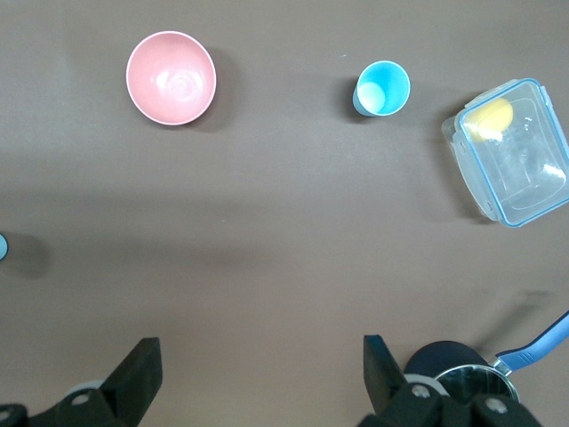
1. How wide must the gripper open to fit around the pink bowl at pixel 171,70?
About 13.2 centimetres.
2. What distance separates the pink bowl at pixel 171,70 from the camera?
About 54.0 centimetres.
